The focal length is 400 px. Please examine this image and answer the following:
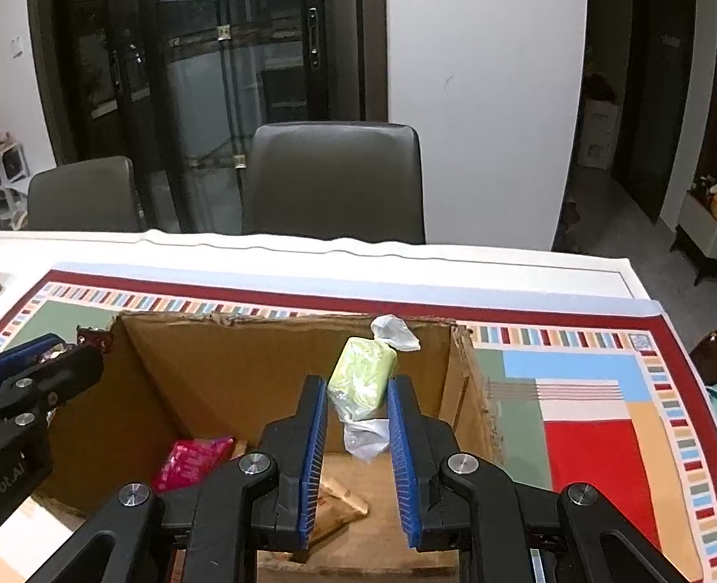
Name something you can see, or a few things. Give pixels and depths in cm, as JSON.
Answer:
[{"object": "pink packet", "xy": [194, 459], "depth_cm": 27.7}, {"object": "pale green wrapped sweet", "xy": [362, 378], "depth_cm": 12.1}]

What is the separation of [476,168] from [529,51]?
417 millimetres

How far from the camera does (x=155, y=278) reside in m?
0.542

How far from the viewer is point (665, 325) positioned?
1.380 feet

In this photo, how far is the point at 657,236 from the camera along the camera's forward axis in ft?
6.659

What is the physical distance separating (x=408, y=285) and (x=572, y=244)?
182.6 cm

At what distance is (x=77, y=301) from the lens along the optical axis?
1.649 feet

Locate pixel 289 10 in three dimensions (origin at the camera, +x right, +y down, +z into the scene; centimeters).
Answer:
(-22.9, -92.6, 108.3)

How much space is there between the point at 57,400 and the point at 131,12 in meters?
1.740

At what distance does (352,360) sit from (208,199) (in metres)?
1.684

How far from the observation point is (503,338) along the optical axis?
0.428 metres

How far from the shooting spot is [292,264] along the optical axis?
561mm

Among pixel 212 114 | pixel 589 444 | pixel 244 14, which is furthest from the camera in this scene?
pixel 212 114

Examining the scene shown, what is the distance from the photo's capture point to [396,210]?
787 mm

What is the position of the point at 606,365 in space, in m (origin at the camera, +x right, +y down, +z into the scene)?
(0.276, 0.085, 0.383)

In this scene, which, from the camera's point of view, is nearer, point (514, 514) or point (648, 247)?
point (514, 514)

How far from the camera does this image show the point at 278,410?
28.8 centimetres

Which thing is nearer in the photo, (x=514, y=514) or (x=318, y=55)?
(x=514, y=514)
